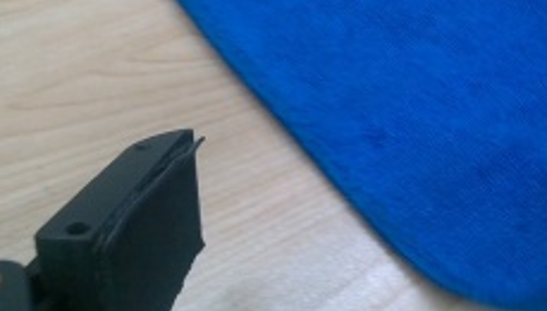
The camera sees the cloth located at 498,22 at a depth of 18.6 cm.
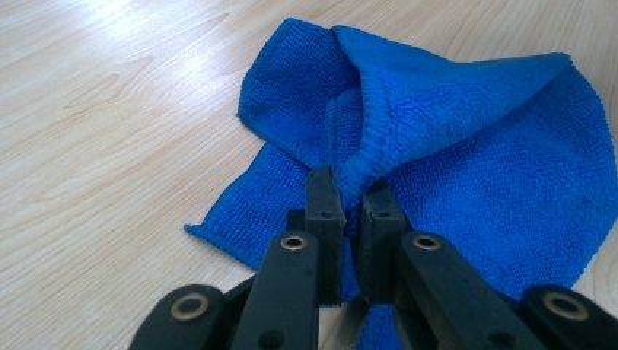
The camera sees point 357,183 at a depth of 9.4 cm.
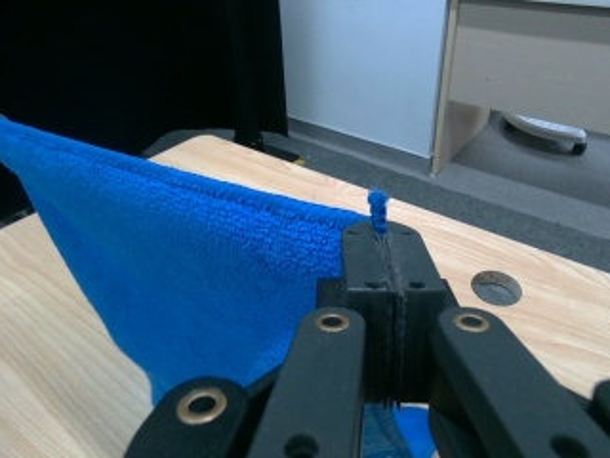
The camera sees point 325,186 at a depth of 58.5 cm.
